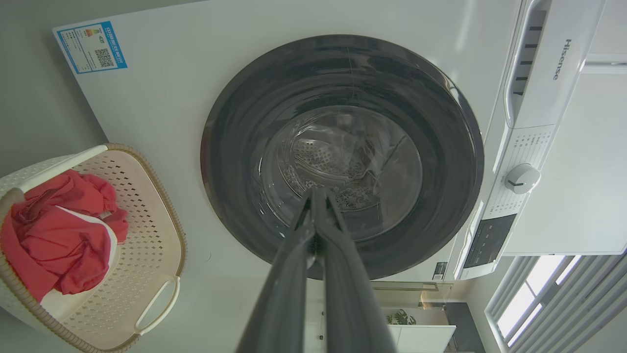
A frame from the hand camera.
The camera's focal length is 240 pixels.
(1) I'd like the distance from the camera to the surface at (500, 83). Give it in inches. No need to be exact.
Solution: 15 inches
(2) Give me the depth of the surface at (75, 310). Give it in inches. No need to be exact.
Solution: 16 inches
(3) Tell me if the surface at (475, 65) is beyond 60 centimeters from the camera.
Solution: no
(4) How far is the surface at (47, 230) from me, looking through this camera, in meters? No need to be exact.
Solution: 0.31 meters
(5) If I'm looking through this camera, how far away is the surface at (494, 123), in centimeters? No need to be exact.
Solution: 41 centimeters
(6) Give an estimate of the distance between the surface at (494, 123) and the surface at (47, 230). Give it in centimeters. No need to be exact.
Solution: 71 centimeters
